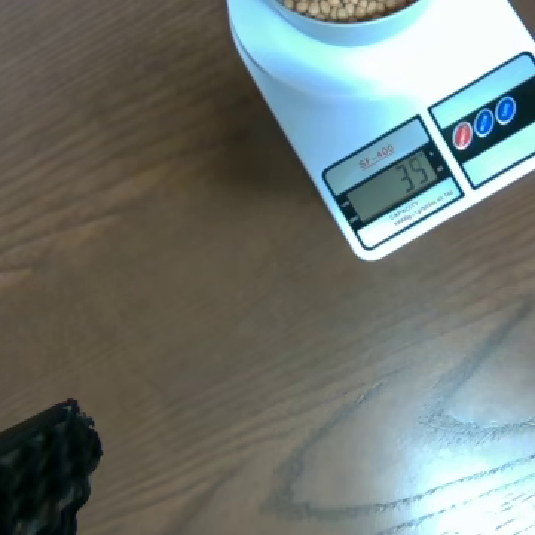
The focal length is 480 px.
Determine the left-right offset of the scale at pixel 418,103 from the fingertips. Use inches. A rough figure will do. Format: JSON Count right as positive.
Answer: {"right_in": 2}
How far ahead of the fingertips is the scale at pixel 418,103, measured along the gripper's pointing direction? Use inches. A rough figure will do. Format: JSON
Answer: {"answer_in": 9}
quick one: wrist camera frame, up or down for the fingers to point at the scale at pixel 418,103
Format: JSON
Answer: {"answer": "up"}
